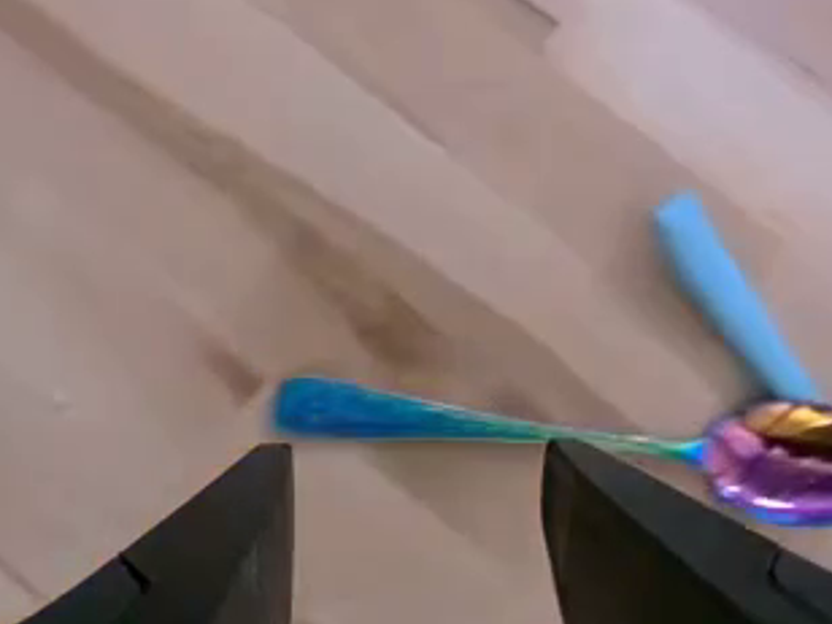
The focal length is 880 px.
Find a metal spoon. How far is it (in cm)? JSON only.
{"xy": [798, 463], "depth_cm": 25.9}
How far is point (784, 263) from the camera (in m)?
0.287
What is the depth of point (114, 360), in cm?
26.7
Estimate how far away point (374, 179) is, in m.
0.281
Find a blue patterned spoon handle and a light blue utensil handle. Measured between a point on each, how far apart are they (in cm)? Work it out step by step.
Blue patterned spoon handle: pixel (322, 409), depth ≈ 26.4 cm
Light blue utensil handle: pixel (709, 268), depth ≈ 27.0 cm
Offset in the image plane ≈ 12.6 cm
Depth offset = 27.0 - 26.4 = 0.6 cm
Distance = sqrt(offset in the image plane^2 + depth offset^2) = sqrt(12.6^2 + 0.6^2) = 12.6 cm
